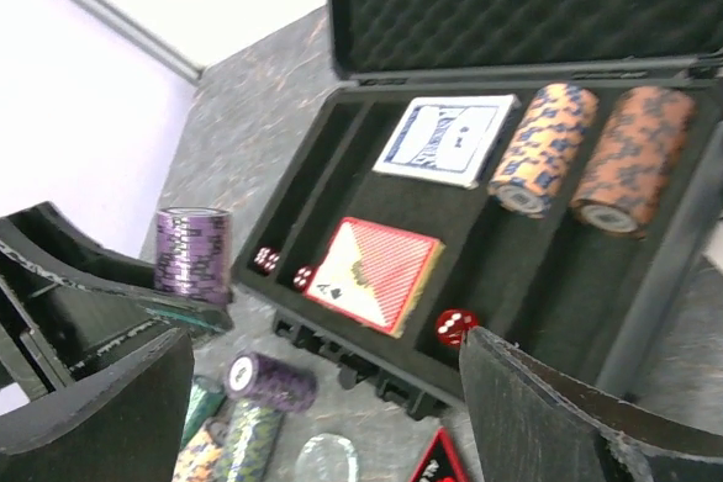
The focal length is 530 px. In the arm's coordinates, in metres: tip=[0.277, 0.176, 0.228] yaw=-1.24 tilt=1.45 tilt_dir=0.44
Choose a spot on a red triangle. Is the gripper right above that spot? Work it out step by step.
Red triangle: at (438, 473)
Where the gripper would land: (592, 455)
Offset right in the picture ≈ -0.095 m
Offset up in the picture ≈ 0.002 m
Picture right, in the arm's axes = (cos(yaw), sin(yaw)) = (cos(-1.24), sin(-1.24)) = (0.325, -0.946)
Picture up, in the arm's axes = (-sin(yaw), cos(yaw)) = (0.946, 0.325)
Move = offset right × picture right + offset up × picture up = -0.095 × (0.325, -0.946) + 0.002 × (0.946, 0.325) = (-0.029, 0.091) m
Goal = tip + move = (0.277, 0.176) + (-0.029, 0.091) = (0.248, 0.267) m
Length of the move = √((-0.029)² + 0.091²) = 0.096 m
Lined up (within 0.02 m)? 0.096 ≥ 0.02, so no
